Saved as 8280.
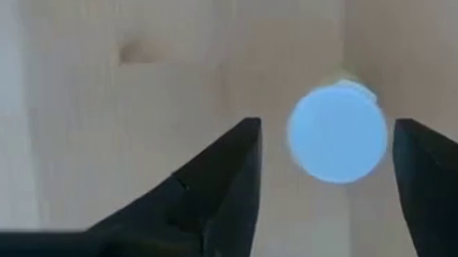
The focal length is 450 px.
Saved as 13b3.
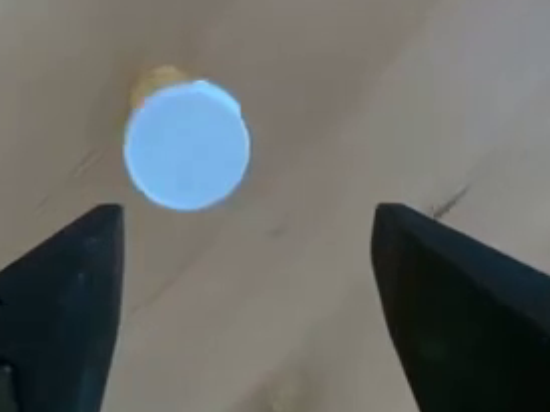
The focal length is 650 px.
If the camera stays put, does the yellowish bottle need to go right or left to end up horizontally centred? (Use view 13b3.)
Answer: Right.
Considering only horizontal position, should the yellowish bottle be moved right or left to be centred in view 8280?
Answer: Left.
